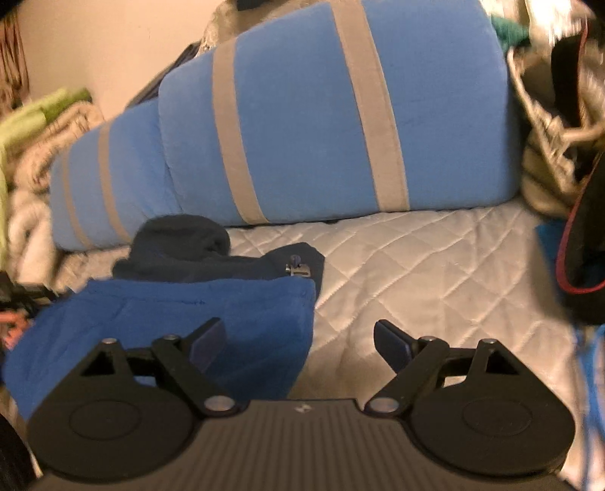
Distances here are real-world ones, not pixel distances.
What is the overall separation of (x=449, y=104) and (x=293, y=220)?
0.896ft

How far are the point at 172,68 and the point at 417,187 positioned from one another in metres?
0.57

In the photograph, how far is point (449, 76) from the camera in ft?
0.81

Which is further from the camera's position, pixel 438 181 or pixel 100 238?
pixel 100 238

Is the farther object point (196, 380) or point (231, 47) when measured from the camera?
point (231, 47)

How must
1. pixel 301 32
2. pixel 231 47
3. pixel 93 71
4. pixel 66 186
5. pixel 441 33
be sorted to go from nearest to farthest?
pixel 441 33 < pixel 301 32 < pixel 231 47 < pixel 66 186 < pixel 93 71

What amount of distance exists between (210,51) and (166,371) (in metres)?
0.50

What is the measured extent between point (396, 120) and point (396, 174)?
0.07 meters

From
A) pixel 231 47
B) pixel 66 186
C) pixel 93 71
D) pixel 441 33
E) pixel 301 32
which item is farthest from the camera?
pixel 93 71

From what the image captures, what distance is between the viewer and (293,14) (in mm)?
300

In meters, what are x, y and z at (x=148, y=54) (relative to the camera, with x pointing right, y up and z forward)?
(-0.500, 0.653, 0.638)

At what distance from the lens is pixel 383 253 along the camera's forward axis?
0.945ft

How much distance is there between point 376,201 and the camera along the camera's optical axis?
35.2 cm

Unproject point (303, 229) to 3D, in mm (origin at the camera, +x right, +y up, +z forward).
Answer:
(1, 38, 402)

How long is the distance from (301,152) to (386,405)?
13.58 inches

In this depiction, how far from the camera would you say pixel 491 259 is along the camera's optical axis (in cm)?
24.2

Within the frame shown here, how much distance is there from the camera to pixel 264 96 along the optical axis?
13.41 inches

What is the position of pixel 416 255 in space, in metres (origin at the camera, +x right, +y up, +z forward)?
(0.117, 0.000, 0.274)

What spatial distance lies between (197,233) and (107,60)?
0.96m

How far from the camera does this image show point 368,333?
22.8 centimetres

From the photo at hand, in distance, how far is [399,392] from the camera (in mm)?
61

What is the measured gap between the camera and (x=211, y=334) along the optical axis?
0.381 ft

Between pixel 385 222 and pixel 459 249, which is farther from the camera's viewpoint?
pixel 385 222
